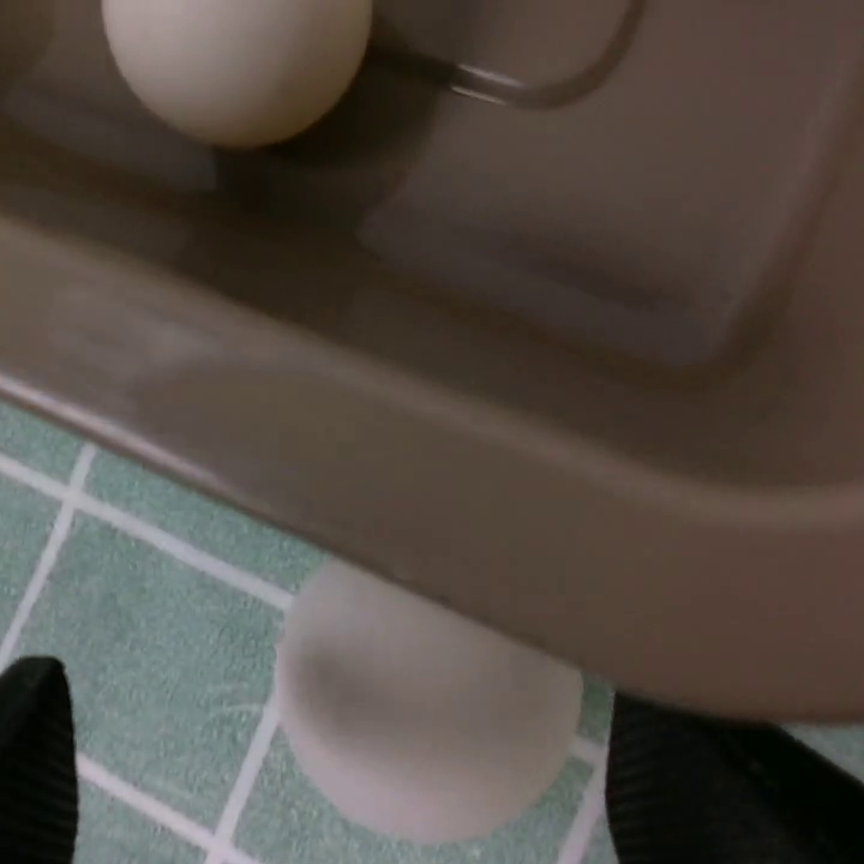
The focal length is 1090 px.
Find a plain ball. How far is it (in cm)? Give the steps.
Position in the image: (238, 67)
Edges: (123, 74), (355, 74)
Size in the image = 355 - 123 = 232 px
Physical size ≈ 3.4 cm
Depth = focal length * physical size / size in the image = 1090 * 3.4 / 232 = 16.0 cm
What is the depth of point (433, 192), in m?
0.170
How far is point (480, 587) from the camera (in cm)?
7.3
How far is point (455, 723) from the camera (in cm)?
13.7
